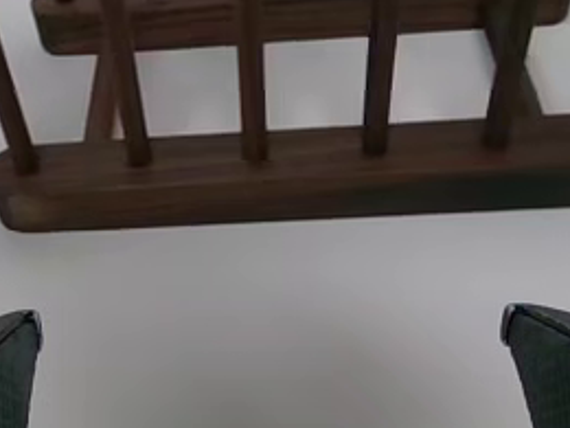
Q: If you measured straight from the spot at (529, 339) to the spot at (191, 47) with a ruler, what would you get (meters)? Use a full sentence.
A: The spot at (529, 339) and the spot at (191, 47) are 0.261 m apart.
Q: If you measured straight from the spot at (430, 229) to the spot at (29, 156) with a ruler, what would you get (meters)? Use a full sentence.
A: The spot at (430, 229) and the spot at (29, 156) are 0.126 m apart.
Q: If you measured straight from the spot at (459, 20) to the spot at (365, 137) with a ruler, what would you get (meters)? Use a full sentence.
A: The spot at (459, 20) and the spot at (365, 137) are 0.099 m apart.
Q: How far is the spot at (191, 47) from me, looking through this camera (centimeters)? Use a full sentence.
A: From the lens, the spot at (191, 47) is about 34.5 cm away.
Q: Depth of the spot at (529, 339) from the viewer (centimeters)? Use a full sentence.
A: The depth of the spot at (529, 339) is 10.5 cm.
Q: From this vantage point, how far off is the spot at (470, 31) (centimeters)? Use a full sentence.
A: The estimated depth of the spot at (470, 31) from the camera is 34.6 cm.
